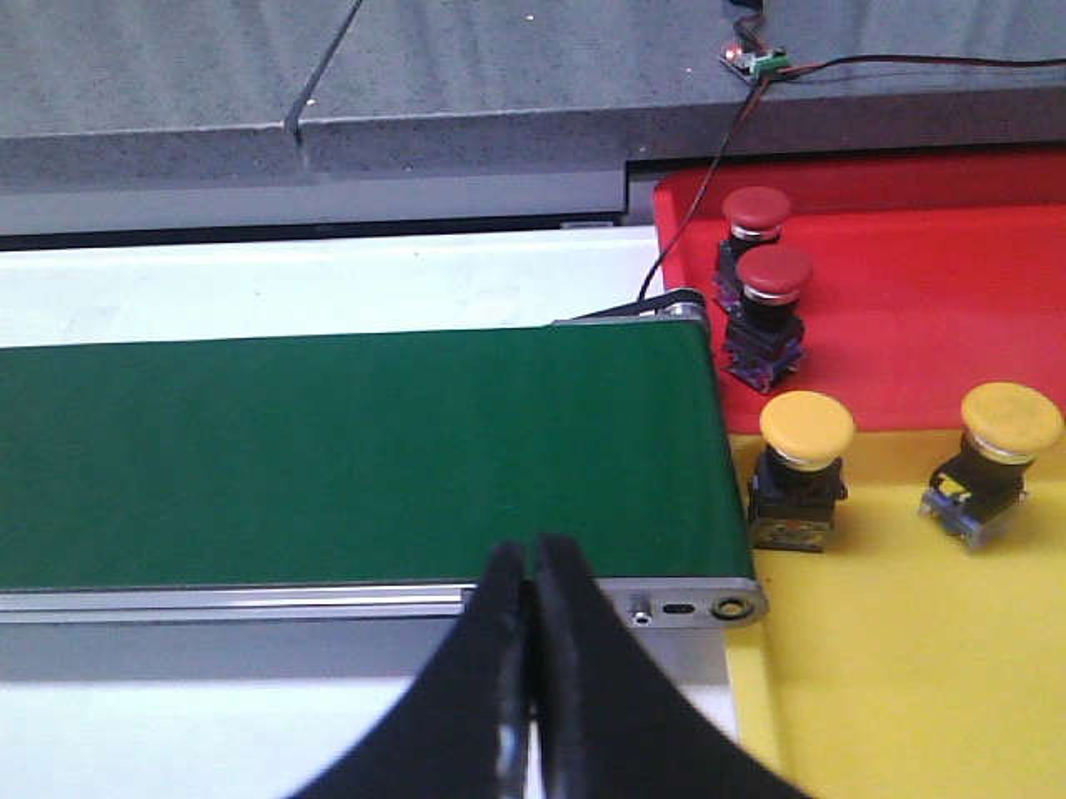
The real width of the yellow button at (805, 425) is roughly 1.4 inches.
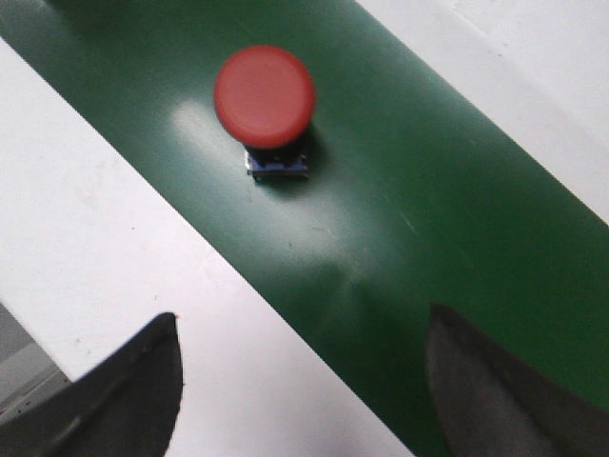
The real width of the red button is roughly 1.5 inches.
